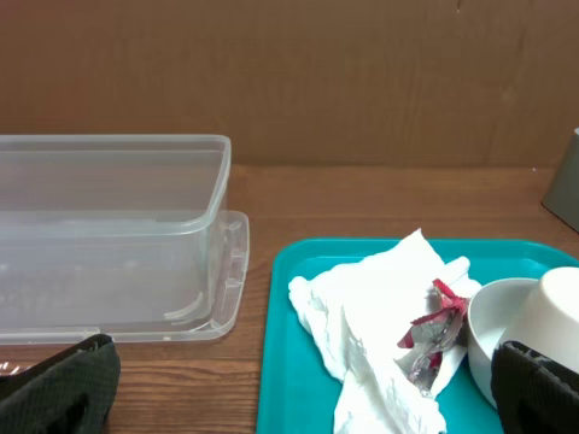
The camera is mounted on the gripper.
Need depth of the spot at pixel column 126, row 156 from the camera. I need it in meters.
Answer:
0.400 m
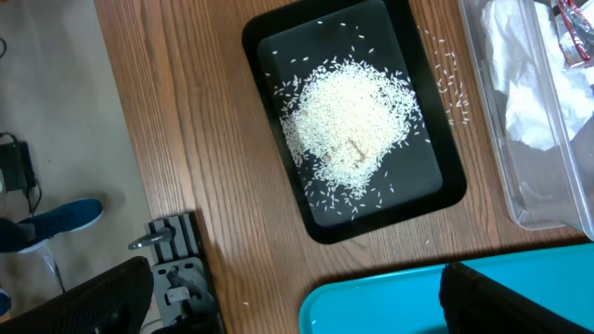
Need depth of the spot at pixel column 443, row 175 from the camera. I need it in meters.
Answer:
0.369 m
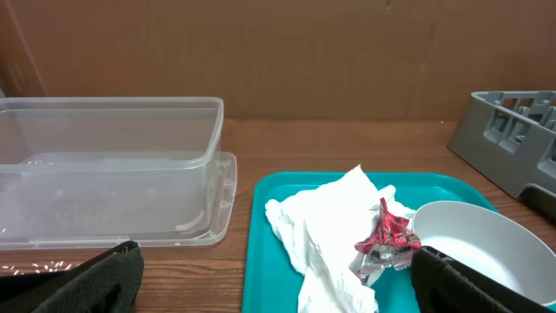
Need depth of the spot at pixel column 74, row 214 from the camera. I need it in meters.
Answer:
0.282 m
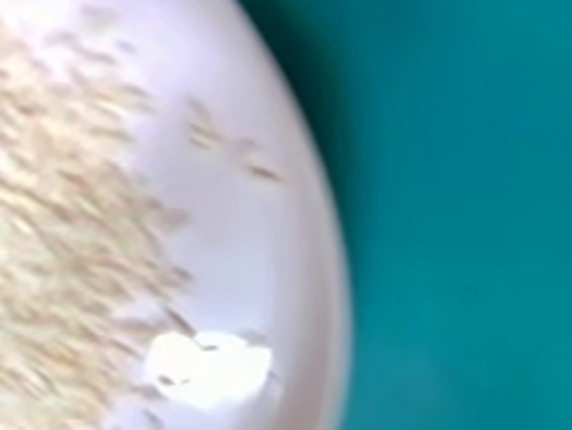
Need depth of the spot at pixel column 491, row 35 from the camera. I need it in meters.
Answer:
0.154 m
